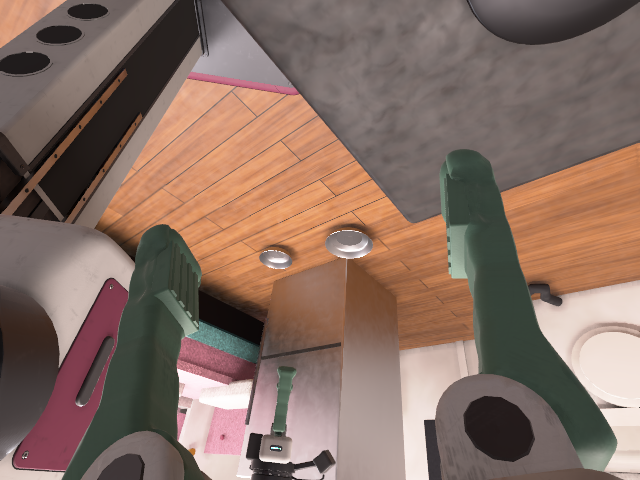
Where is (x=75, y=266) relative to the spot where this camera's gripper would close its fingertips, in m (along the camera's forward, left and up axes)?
(0.119, 0.181, -0.029)

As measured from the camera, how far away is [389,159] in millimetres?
460

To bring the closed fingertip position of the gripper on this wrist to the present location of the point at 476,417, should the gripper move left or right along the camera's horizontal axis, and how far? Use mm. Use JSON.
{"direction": "right", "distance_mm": 28}

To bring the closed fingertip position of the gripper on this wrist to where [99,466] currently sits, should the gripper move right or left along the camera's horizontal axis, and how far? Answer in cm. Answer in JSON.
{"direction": "left", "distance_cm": 3.7}

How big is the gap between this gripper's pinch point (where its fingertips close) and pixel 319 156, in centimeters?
134.0

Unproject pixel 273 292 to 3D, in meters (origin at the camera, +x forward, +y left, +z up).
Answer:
(2.271, 0.313, -0.354)

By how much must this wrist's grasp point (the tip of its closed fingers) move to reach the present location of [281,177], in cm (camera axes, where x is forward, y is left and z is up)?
(141.2, 17.3, 27.8)

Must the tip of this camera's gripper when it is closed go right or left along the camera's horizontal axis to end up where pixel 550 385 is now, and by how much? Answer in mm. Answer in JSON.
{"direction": "right", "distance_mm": 42}

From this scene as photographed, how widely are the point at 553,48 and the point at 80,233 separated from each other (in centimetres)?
46.4

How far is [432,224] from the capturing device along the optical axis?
5.639 feet

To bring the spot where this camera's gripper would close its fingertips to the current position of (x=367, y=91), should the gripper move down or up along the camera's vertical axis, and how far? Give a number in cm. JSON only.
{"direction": "up", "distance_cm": 16.1}

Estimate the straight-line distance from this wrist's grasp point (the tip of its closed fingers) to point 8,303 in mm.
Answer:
190

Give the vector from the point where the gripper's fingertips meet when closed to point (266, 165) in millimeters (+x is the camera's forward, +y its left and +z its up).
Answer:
(1361, 233, 322)

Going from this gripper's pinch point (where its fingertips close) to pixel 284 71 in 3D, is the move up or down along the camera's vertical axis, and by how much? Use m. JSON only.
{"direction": "up", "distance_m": 0.180}

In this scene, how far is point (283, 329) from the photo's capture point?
6.625 ft

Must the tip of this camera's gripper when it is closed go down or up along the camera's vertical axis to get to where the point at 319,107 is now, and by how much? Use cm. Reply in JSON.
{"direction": "up", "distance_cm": 15.1}

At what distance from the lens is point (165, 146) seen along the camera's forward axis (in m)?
1.46

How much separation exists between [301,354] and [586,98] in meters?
1.70

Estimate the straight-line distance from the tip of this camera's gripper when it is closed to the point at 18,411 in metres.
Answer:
0.20

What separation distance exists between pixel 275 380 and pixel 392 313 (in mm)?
873
